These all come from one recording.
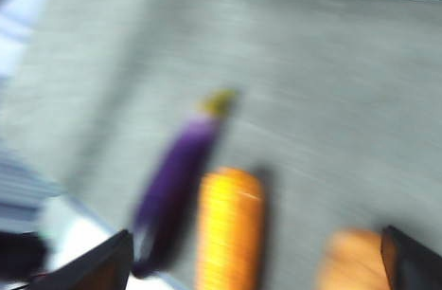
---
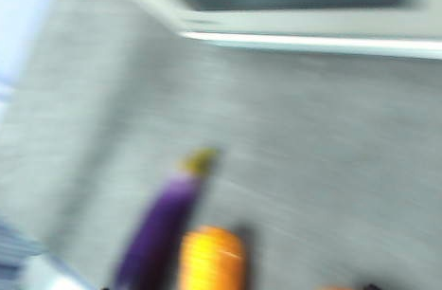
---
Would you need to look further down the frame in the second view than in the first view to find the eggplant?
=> yes
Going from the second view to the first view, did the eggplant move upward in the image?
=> yes
